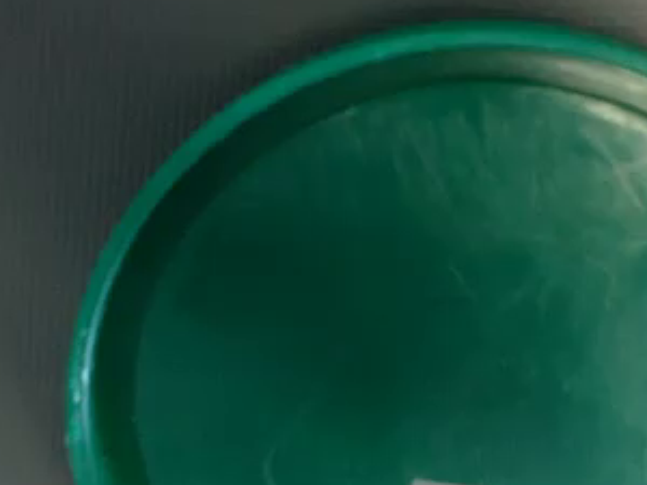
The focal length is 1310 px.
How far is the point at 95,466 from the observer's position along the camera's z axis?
14.8cm

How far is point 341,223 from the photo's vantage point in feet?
0.456

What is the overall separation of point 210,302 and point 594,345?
0.042 m

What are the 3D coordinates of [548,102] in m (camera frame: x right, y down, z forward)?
(0.023, -0.014, 0.133)

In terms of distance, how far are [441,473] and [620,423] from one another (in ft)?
0.070

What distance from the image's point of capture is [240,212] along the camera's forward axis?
0.139m

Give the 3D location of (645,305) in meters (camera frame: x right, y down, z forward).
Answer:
(0.035, 0.007, 0.140)

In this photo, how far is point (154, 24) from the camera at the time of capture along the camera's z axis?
0.135 m

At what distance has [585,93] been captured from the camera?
0.433 ft

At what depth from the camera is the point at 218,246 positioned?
0.141 m

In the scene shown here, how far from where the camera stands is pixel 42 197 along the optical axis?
5.59 inches

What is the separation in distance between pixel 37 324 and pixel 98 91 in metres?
0.027

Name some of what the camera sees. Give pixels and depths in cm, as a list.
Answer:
- green lid (488, 147): 13.5 cm

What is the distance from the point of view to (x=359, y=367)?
0.145m
